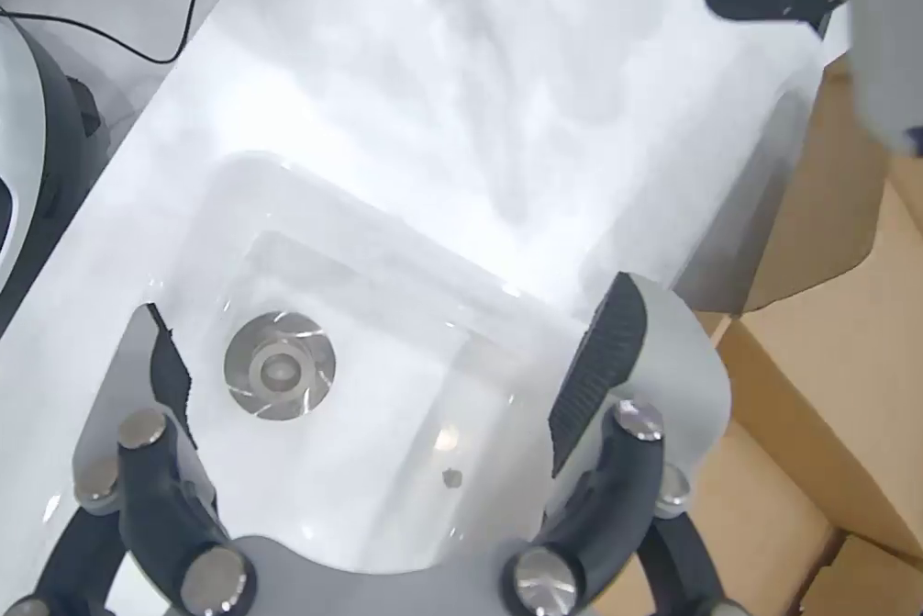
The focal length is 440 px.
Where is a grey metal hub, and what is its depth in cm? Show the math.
Location: (280, 360)
Endpoints: (230, 390), (329, 341)
Size in pixels = √((329 - 230)² + (390 - 341)²) = 110 px
True size ≈ 5.3 cm
Depth = focal length × true size / size in pixels = 440 × 5.3 / 110 = 21.2 cm
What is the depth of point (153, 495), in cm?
6.7
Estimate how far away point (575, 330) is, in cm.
27.1
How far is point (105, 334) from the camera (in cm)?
21.2
